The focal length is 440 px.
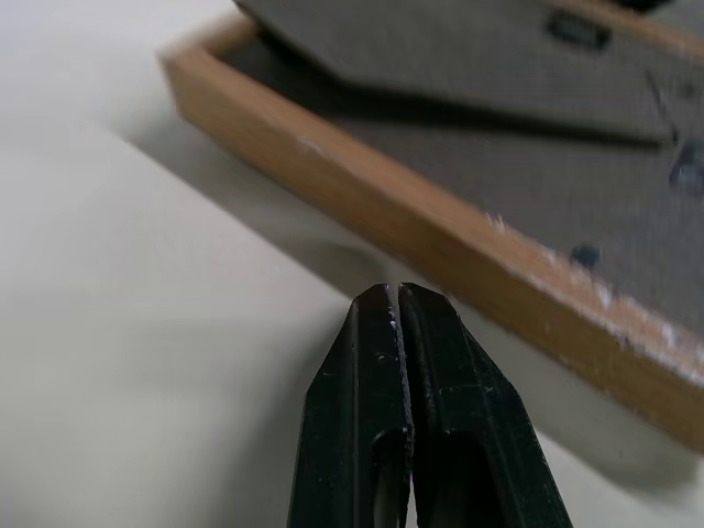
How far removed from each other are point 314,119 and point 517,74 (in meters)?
0.058

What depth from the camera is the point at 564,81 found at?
0.391ft

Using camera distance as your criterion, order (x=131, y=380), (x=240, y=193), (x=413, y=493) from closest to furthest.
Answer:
(x=413, y=493) < (x=131, y=380) < (x=240, y=193)

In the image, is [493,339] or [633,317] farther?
[493,339]

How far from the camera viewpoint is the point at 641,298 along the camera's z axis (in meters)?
0.091

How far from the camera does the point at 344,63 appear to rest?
103 millimetres

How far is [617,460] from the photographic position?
94 mm

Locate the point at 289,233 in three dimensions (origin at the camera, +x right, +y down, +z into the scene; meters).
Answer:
(-0.017, -0.009, 0.120)

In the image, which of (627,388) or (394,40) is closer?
(627,388)

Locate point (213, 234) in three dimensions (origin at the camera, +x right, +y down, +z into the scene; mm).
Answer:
(-38, -9, 119)

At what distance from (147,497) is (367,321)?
5.6 centimetres

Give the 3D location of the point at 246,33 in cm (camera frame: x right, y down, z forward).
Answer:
(-2.9, -6.5, 12.1)

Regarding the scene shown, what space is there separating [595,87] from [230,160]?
0.355 ft

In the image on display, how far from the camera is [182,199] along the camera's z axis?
0.412ft

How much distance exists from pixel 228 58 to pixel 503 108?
7.4cm

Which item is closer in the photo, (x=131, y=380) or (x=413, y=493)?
(x=413, y=493)

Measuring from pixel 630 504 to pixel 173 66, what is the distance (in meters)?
0.150

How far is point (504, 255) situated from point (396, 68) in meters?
0.055

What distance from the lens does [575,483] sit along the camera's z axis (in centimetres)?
9.1

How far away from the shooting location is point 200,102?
0.382 feet

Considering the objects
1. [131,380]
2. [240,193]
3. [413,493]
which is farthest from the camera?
[240,193]

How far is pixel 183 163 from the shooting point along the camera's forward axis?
0.133 m

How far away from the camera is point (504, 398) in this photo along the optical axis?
63 millimetres
